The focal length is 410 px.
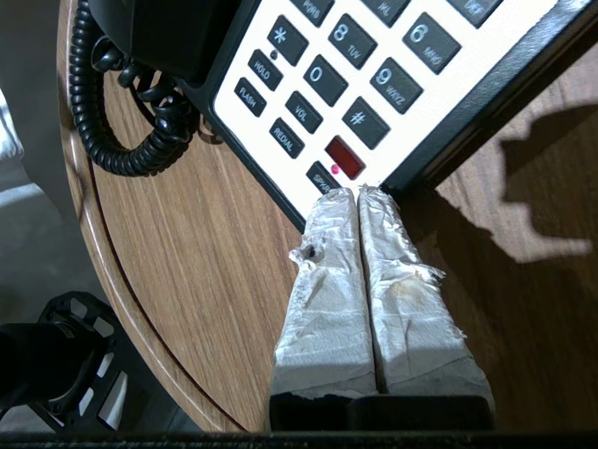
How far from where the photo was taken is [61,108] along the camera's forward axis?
0.880 feet

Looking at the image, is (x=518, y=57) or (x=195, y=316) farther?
(x=195, y=316)

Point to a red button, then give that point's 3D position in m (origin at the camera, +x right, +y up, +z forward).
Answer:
[345,156], at (0.016, 0.023, 0.139)

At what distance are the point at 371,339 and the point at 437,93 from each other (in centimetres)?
7.5

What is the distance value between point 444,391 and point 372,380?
0.01 meters

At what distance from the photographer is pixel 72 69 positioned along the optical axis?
24.5cm

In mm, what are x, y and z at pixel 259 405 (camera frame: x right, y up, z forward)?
(-23, -104, 234)

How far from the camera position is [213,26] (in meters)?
0.15

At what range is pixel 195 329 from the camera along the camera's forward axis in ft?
0.83

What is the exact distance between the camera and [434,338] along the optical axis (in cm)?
8.0

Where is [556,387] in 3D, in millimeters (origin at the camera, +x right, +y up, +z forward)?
(99, -63, 149)

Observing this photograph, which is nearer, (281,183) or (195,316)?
(281,183)

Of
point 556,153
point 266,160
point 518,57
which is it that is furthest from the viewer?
point 266,160

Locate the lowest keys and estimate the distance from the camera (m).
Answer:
(325, 81), 0.135 m

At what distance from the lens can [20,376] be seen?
43.1cm

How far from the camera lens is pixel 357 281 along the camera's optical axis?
0.09 m

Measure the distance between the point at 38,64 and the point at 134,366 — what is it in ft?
1.13

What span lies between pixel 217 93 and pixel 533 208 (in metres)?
0.13

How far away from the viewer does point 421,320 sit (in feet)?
0.27
